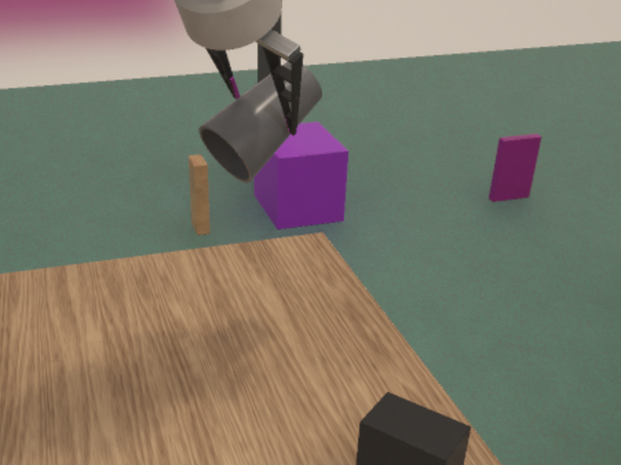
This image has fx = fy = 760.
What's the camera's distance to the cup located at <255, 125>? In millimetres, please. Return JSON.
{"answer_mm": 667}

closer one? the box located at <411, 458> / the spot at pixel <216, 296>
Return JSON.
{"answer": "box located at <411, 458>"}

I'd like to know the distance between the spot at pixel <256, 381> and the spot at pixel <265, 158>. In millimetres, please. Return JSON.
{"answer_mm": 287}

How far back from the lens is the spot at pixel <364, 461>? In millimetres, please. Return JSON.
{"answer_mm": 683}

